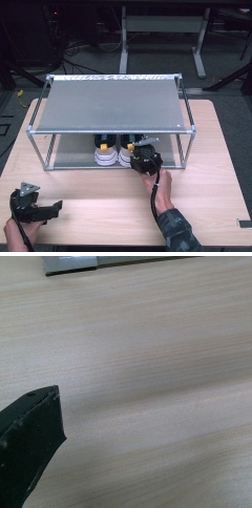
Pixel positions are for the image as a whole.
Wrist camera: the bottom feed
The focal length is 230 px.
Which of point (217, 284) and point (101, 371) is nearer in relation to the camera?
point (101, 371)

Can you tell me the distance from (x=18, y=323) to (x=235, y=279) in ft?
0.527

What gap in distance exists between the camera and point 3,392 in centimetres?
13.7

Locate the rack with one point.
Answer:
(71, 263)

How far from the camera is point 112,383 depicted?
0.137m

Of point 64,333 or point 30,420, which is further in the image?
point 64,333

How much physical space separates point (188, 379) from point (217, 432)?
36 millimetres

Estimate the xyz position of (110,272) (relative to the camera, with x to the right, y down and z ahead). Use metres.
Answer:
(-0.011, -0.082, 0.172)

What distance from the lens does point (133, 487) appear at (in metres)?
0.115

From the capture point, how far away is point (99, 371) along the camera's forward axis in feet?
0.461

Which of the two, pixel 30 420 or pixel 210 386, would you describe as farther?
pixel 210 386

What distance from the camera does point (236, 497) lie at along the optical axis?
11.1 centimetres

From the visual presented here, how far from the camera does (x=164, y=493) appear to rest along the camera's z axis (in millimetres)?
113

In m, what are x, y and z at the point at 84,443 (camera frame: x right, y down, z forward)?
(-0.022, 0.033, 0.124)

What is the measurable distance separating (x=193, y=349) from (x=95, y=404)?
0.072 metres

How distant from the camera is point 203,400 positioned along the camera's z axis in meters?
0.132

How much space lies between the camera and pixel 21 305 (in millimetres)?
160

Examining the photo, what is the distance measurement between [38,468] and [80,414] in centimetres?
5.1
